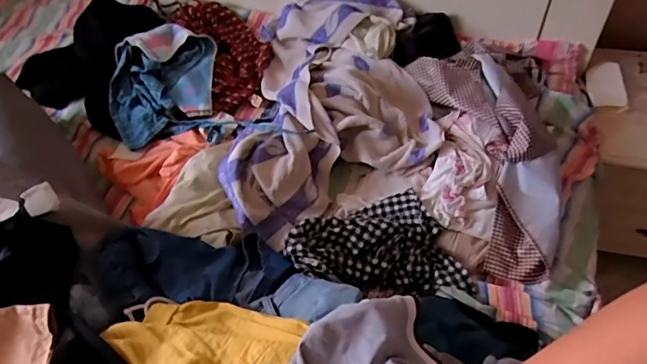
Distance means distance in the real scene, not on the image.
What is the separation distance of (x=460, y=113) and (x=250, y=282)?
0.59m

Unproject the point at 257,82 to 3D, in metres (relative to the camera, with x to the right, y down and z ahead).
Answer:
(-0.165, -0.251, 1.176)

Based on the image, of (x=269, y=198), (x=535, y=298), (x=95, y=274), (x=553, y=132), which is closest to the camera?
(x=95, y=274)

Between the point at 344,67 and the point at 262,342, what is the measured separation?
682mm

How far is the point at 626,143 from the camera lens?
1045mm

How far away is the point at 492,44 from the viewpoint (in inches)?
45.80

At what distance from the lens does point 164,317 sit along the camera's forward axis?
2.130 feet

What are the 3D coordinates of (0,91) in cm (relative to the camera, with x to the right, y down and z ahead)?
(-67.4, -18.9, 97.8)

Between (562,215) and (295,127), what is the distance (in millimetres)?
554

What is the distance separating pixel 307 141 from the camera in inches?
37.81

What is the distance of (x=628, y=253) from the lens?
50.99 inches

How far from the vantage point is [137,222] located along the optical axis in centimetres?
95.5

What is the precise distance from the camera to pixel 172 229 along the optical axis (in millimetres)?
877

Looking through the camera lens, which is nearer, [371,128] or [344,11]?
[371,128]

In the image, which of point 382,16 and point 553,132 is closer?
point 553,132

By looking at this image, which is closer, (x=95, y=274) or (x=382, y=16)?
(x=95, y=274)

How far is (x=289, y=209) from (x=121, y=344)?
0.41 meters

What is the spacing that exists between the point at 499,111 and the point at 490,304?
40.4 cm

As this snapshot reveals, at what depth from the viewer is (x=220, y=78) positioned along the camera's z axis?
1.18 metres

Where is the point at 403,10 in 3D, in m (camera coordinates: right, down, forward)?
(0.201, -0.429, 1.171)

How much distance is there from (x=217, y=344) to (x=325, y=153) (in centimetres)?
47.8

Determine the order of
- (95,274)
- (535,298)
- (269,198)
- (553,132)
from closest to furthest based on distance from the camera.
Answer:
(95,274) < (535,298) < (269,198) < (553,132)

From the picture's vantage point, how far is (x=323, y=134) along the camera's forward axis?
97.3cm
